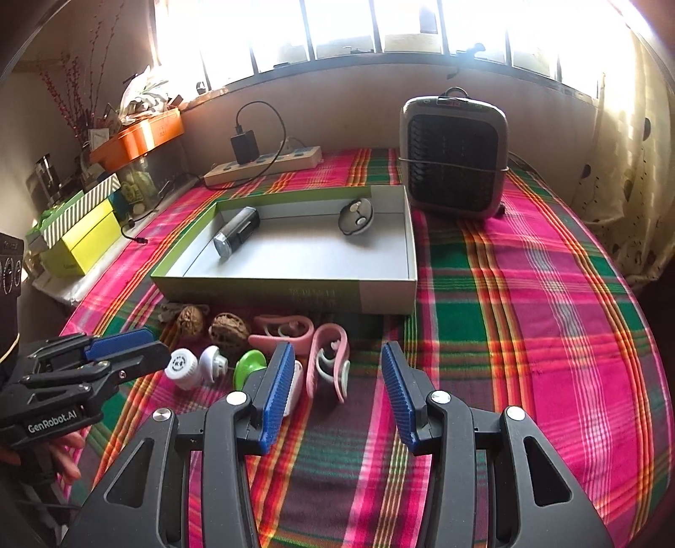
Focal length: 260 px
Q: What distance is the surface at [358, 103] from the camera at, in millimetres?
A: 443
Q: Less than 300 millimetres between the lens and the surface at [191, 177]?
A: no
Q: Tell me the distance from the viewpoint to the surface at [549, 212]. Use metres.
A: 0.262
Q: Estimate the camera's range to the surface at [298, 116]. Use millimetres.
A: 482
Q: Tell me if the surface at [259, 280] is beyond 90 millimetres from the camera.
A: yes
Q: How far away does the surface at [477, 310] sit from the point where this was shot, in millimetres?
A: 174
